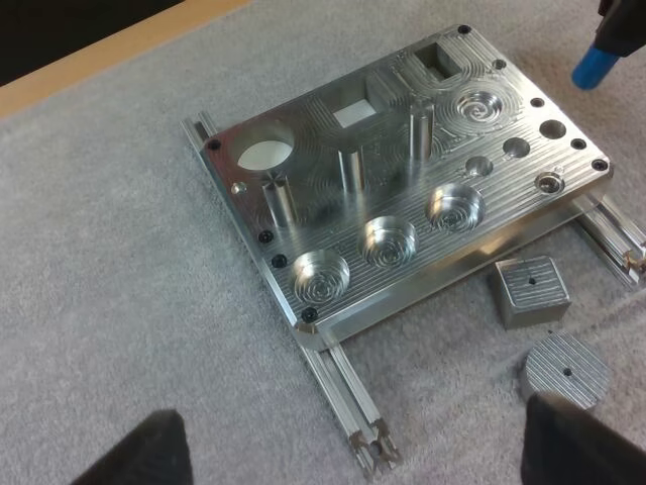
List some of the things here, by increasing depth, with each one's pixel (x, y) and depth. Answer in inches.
- metal square block: [530, 292], 16.1 in
- aluminum extrusion rail: [613, 234], 17.1 in

